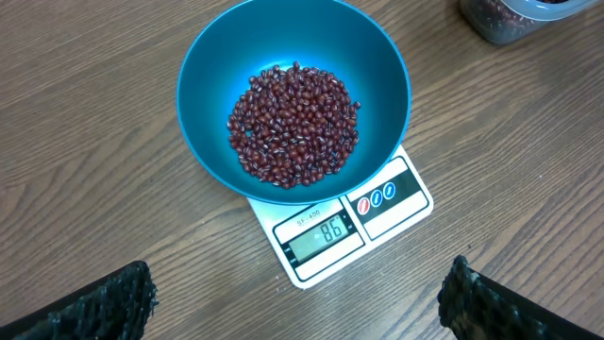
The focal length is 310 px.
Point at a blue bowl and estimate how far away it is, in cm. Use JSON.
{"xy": [269, 32], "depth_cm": 26.7}
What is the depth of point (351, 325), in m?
0.275
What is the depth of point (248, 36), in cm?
26.1
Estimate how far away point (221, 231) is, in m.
0.293
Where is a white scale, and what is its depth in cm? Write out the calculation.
Position in the image: (322, 234)
Endpoints: (273, 246), (416, 171)
Size in the image = sqrt((416 - 273)**2 + (246 - 171)**2) = 161 px
Real size ~ 15.2 cm
Depth = focal length * real size / size in the image = 310 * 15.2 / 161 = 29.3 cm
